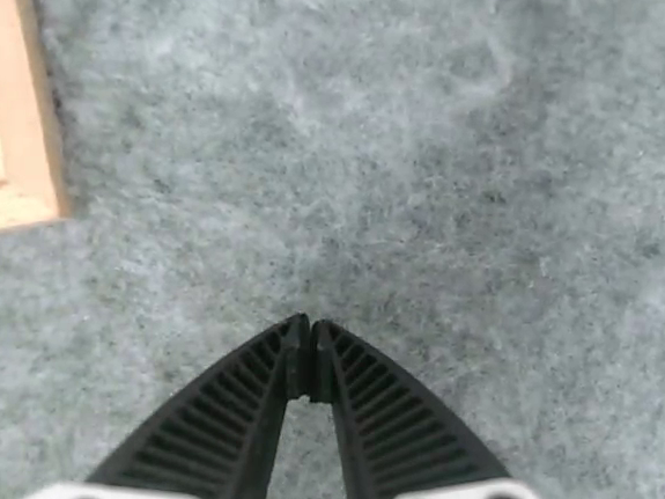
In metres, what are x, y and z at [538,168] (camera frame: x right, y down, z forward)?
(0.056, -0.022, 0.141)

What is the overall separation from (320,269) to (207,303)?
30 mm

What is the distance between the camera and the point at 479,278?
0.459ft

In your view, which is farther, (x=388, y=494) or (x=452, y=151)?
(x=452, y=151)

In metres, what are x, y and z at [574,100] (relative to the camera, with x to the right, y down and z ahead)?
(0.067, -0.041, 0.142)

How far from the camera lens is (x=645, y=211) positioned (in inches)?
5.68

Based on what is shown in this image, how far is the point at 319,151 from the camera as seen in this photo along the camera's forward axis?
0.447 ft

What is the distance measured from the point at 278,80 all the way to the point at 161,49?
3.0 centimetres

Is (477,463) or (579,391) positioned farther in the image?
(579,391)

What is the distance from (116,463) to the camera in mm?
81

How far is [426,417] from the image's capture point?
9.4 centimetres

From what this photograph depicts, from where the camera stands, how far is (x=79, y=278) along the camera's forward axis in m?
0.132

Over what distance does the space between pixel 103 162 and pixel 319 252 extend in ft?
0.191

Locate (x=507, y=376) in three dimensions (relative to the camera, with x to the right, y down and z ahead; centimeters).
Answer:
(4.7, 3.5, 14.1)

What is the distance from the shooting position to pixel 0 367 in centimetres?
13.1

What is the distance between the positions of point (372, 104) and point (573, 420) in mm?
102

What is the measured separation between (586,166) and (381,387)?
8.8 cm

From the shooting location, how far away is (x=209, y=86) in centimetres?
13.4

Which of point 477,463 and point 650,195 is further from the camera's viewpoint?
point 650,195

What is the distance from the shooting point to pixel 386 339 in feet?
0.454

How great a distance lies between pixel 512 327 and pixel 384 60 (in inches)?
3.12
